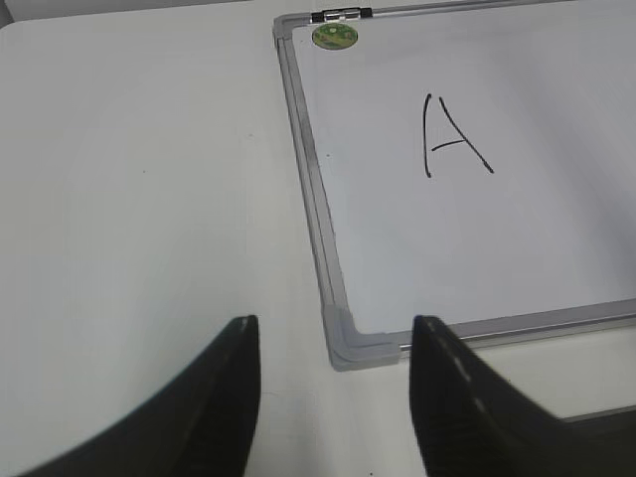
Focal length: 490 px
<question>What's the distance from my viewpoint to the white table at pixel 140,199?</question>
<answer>~45.3cm</answer>
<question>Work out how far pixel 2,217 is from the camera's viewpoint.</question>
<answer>~43.8cm</answer>
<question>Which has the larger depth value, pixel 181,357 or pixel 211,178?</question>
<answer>pixel 211,178</answer>
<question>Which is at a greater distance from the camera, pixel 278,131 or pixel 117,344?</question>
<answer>pixel 278,131</answer>
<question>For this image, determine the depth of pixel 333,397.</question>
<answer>~34.5cm</answer>
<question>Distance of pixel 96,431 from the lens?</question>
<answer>~33.0cm</answer>
